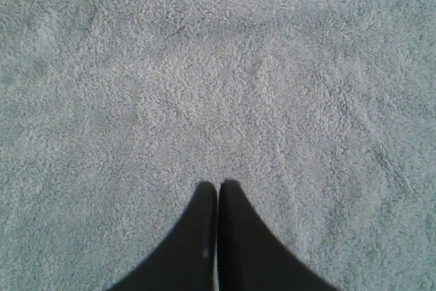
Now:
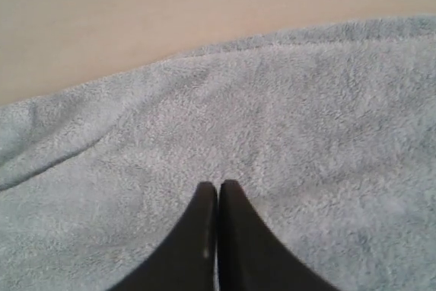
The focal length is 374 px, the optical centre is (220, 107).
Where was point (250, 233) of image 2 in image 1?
on the gripper
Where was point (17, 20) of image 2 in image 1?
out of view
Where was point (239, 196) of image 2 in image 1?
on the gripper
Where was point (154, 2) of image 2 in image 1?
out of view
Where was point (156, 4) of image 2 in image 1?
out of view
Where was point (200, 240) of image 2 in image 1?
on the gripper
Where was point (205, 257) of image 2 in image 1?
on the gripper
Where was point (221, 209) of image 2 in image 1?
on the gripper
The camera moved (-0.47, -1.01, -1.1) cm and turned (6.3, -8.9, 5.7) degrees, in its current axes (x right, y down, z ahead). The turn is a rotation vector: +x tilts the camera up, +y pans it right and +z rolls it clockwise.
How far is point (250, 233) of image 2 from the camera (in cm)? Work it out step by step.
Match in image 1: it moves with the camera, so can't triangulate
Depth ≈ 8.5 cm
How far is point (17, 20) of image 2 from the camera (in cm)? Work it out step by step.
Match in image 1: out of view, so can't triangulate
Depth ≈ 47.6 cm
